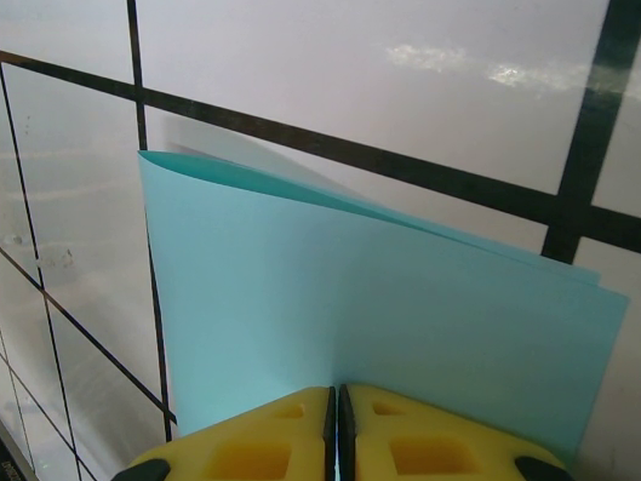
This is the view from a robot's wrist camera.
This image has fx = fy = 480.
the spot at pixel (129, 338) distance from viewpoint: 0.162m
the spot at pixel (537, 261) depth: 0.061m
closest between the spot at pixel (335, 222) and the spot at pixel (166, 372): The spot at pixel (335, 222)
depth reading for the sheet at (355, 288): 0.082m
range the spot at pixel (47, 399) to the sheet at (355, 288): 0.254m
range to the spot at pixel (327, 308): 0.088m
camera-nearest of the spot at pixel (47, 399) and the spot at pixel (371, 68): The spot at pixel (371, 68)
